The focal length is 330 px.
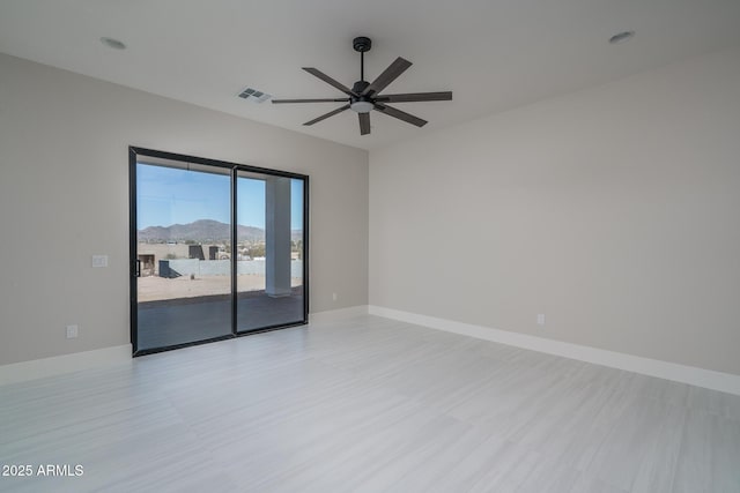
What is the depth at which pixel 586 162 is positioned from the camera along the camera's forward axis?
3789 millimetres

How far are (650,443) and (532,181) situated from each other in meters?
2.96

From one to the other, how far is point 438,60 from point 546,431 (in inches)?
130

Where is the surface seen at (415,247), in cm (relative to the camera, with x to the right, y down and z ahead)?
(77, 2, 562)

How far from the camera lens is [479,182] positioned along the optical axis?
4770 mm

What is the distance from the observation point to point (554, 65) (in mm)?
3297

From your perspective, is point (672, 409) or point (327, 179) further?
point (327, 179)

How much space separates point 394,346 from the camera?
4.26m

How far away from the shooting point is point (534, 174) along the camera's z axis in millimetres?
4219

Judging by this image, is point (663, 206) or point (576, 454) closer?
point (576, 454)

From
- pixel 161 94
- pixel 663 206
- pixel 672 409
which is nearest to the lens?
pixel 672 409

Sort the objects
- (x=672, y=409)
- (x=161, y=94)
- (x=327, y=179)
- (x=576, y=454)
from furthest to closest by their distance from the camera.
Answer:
1. (x=327, y=179)
2. (x=161, y=94)
3. (x=672, y=409)
4. (x=576, y=454)

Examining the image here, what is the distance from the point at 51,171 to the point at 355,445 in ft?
13.0

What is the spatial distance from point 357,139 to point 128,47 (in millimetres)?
3255

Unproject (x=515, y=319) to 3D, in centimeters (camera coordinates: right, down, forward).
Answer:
(191, 96, 437)

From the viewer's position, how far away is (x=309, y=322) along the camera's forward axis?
5426 mm

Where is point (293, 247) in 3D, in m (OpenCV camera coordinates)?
(-1.27, 0.02, 5.46)

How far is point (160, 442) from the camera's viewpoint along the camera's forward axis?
221cm

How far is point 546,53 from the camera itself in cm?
309

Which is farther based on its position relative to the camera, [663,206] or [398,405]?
[663,206]

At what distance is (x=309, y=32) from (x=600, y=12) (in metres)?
2.29

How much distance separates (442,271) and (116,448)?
4.25 meters

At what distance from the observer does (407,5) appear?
97.3 inches
